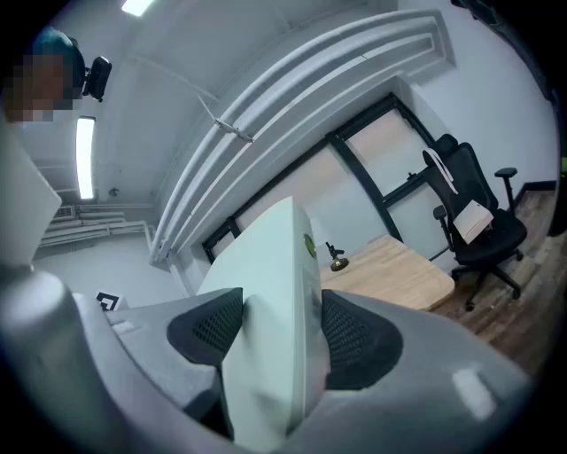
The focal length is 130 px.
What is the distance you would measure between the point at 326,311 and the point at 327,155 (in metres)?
1.466

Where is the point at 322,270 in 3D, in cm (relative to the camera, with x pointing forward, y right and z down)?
(92.5, 29.4, 33.1)

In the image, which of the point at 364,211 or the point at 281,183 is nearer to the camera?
the point at 364,211

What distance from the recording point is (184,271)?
7.149 feet

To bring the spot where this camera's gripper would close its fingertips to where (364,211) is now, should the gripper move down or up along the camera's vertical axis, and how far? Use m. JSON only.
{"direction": "up", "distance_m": 0.186}

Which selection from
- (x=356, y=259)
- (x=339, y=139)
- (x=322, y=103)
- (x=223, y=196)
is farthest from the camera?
(x=223, y=196)

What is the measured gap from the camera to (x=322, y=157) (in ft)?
4.160

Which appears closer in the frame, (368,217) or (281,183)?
(368,217)

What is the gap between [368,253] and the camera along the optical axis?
0.733 metres

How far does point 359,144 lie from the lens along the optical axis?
1079 millimetres

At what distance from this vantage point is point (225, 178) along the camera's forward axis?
51.17 inches

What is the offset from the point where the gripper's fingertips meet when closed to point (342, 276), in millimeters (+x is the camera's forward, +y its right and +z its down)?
(570, 337, 227)

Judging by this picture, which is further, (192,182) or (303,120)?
(192,182)

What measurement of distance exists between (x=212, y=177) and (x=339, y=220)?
4.296 ft

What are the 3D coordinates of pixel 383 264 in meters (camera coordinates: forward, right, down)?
(0.516, 0.459, 0.179)

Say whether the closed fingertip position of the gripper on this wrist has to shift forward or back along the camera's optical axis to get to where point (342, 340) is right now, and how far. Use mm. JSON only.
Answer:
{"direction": "back", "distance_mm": 47}

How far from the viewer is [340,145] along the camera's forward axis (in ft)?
3.661

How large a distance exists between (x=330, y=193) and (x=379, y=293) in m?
1.079

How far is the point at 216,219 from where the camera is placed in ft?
5.339

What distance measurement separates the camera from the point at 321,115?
92.3 centimetres

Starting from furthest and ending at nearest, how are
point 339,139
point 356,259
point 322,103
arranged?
point 339,139, point 322,103, point 356,259

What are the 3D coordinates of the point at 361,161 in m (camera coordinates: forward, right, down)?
(1.096, 0.753, -0.604)

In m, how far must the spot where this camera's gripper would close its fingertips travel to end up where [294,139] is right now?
1.237

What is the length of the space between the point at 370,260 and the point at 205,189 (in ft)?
4.945

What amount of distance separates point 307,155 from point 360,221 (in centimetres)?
85.2

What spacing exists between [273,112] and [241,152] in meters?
0.461

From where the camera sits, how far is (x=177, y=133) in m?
1.422
